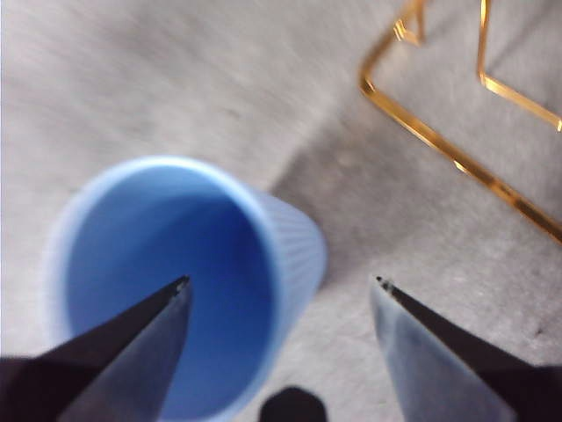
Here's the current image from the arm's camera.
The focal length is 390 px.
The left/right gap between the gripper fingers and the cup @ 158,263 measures 2.2 inches left.
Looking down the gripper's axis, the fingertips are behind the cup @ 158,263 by 1.5 inches.
